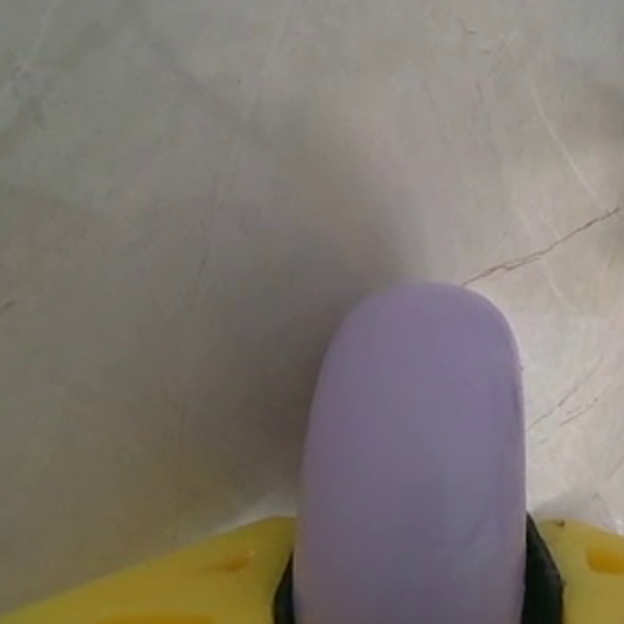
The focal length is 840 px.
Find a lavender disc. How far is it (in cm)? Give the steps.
Pixel: (414, 439)
Edge pixels: (299, 519), (524, 519)
Size in pixels = 524 − 299 = 225 px
Physical size ≈ 1.9 cm
Distance = focal length × physical size / size in pixels = 840 × 1.9 / 225 = 7.1 cm
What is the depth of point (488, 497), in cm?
6.8
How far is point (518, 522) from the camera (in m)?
0.07
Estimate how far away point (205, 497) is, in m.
0.10
